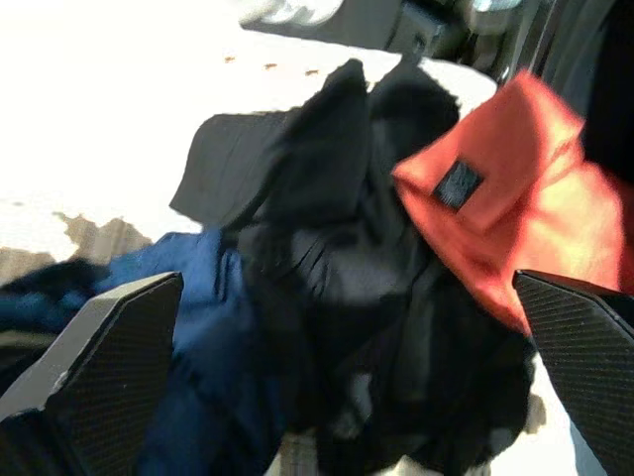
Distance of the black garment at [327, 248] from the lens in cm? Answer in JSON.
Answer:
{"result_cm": 19.8}
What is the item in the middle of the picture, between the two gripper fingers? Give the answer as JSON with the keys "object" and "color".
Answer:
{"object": "crumpled fabric, likely a garment", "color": "black"}
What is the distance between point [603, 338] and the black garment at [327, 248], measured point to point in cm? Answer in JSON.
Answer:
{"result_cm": 13.6}
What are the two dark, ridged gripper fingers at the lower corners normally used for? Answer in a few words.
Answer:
Gripping and holding objects
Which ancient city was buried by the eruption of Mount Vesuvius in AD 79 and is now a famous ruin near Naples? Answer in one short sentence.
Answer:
The city was Pompeii.
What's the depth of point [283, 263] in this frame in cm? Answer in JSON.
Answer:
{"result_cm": 20.1}
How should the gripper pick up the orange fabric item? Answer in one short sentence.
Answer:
Pinch a raised fold of the fabric and lift it slowly so that it doesn't drag the other items along.
